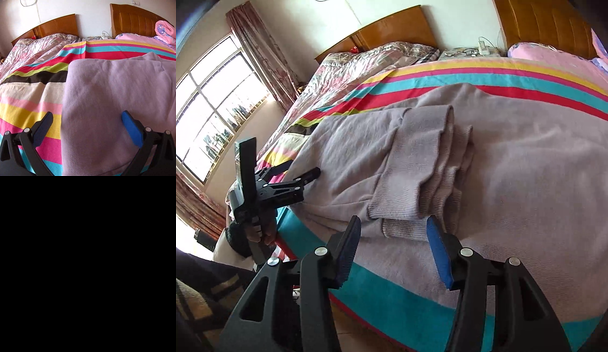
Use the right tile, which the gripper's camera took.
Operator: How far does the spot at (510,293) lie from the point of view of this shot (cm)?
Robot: 4.5 centimetres
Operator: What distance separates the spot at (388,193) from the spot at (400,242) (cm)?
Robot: 4.7 centimetres
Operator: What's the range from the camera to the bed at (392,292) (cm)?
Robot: 12.9 centimetres
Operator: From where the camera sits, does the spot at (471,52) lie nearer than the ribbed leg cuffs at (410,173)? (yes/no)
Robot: No
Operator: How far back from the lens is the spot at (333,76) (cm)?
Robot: 135.4 centimetres
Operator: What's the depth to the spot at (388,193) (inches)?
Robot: 6.1 inches
